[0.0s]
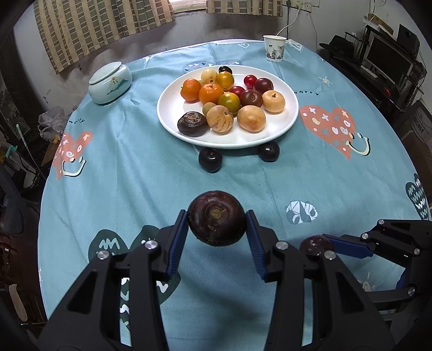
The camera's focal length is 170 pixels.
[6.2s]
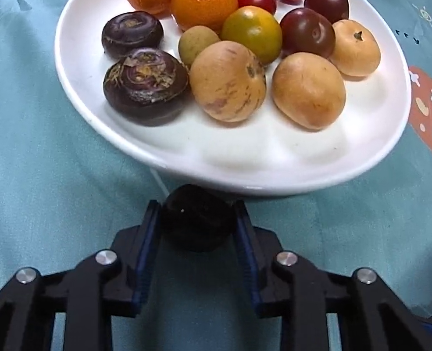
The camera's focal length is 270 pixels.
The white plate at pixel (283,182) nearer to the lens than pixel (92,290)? no
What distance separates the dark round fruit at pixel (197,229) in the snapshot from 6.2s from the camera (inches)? roughly 4.5 inches
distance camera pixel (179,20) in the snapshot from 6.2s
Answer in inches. roughly 6.1 inches
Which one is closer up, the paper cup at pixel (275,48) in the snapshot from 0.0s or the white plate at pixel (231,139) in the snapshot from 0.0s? the white plate
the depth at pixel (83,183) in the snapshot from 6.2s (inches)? roughly 5.3 inches
